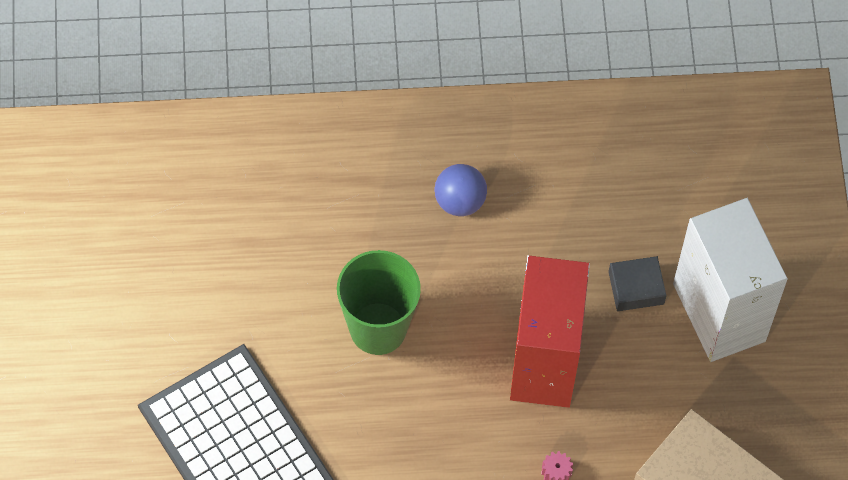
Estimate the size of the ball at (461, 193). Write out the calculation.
Real size ≈ 5.5 cm
Endpoints: (461, 164), (461, 215)
Apparent size = 215 − 164 = 51 px
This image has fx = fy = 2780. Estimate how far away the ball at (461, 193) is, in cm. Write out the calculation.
Depth = focal length × real size / apparent size = 2780 × 5.5 / 51 = 299.8 cm
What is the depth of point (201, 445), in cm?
288.5
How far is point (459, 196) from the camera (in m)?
2.972
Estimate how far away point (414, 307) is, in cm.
285.5
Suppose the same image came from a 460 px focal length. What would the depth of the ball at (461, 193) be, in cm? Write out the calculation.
Depth = focal length × real size / apparent size = 460 × 5.5 / 51 = 49.6 cm
